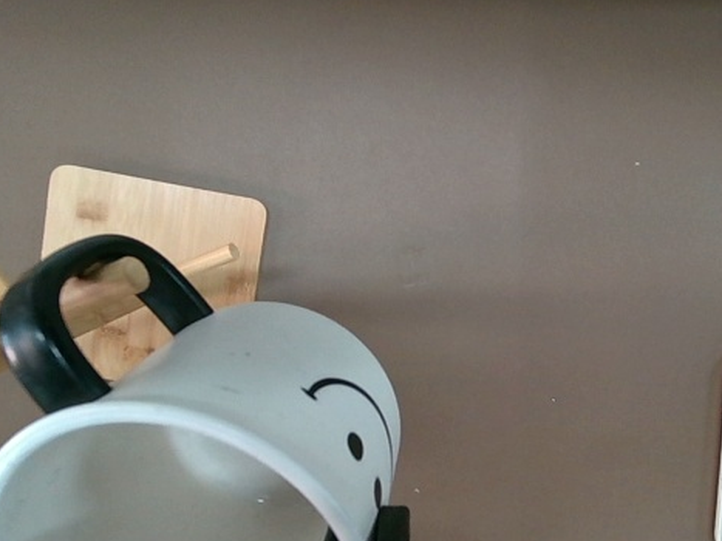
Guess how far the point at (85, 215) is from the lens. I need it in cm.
47.9 cm
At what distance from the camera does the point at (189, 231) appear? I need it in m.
0.486 m
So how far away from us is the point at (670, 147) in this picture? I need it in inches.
20.3 in
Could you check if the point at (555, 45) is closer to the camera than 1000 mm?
Yes
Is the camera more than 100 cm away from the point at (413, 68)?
No
